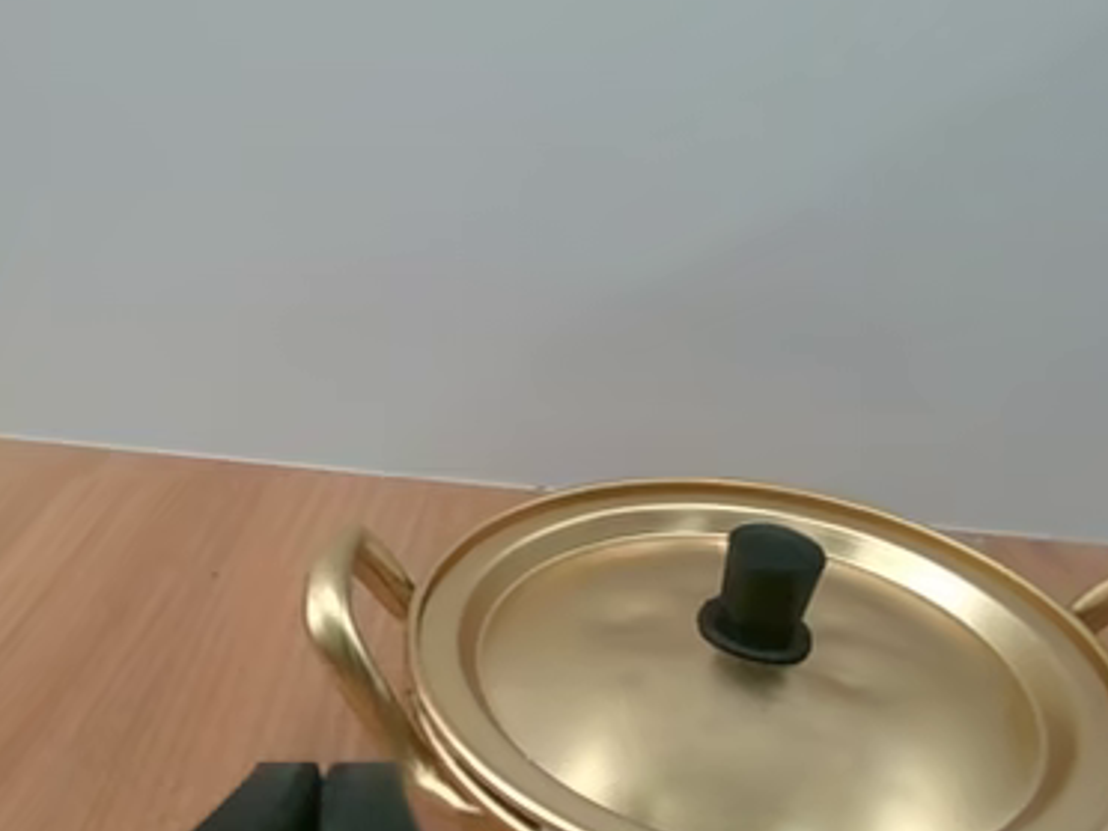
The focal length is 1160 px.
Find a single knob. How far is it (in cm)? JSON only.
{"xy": [761, 588], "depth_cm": 26.0}
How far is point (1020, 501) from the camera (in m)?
0.48
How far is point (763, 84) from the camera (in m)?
0.41
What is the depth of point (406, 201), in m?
0.45
